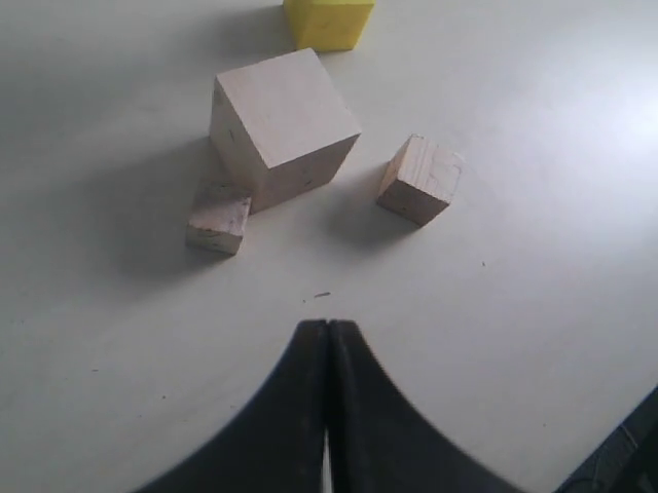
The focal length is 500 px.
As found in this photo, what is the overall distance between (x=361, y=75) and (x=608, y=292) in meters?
0.304

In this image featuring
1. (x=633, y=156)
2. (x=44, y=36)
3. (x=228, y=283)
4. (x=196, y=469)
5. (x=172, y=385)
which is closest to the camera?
(x=196, y=469)

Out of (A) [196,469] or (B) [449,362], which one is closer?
(A) [196,469]

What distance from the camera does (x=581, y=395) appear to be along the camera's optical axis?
1.371 feet

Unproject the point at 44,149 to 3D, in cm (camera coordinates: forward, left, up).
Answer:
(38.3, 21.1, 5.5)

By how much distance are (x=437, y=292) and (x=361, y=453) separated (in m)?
0.366

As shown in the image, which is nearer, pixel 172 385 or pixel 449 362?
pixel 172 385

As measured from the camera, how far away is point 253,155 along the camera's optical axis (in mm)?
351

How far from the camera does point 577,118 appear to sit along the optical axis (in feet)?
1.783

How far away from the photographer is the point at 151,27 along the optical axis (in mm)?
450

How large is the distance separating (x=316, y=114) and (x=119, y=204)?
162mm

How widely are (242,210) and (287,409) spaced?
0.291 m

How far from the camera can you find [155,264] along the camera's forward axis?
370 millimetres

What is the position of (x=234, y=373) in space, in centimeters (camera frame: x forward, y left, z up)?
(35.5, 6.4, -10.5)

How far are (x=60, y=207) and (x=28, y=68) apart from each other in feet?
0.410

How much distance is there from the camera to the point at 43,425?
0.315 meters

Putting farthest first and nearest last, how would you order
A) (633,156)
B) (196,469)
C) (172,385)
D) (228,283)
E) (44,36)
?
(633,156) → (44,36) → (228,283) → (172,385) → (196,469)

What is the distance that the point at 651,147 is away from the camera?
555 mm

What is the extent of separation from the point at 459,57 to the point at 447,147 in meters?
0.116

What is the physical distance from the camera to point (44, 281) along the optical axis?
1.139ft

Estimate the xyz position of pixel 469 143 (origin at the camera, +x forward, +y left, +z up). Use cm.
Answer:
(49.3, -13.8, 7.8)

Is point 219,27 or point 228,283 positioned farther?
point 219,27

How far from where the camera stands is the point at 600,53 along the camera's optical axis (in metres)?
0.595
